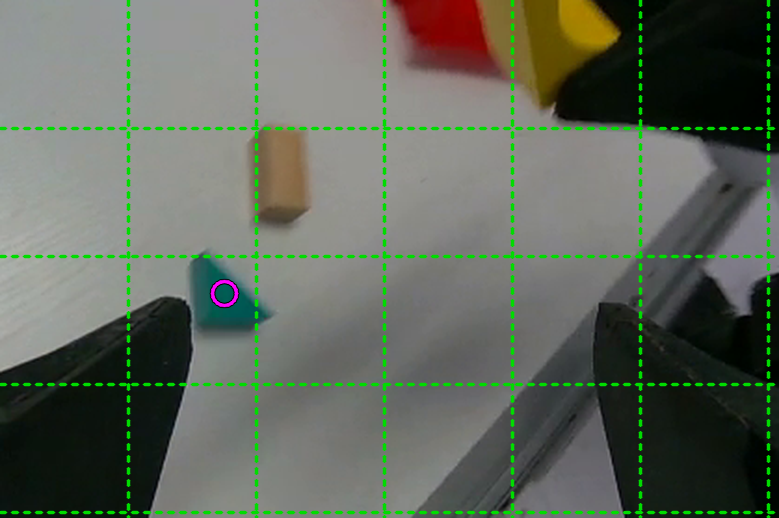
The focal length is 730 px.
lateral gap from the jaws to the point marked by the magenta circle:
left 0.09 meters
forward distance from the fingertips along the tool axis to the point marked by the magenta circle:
0.13 meters
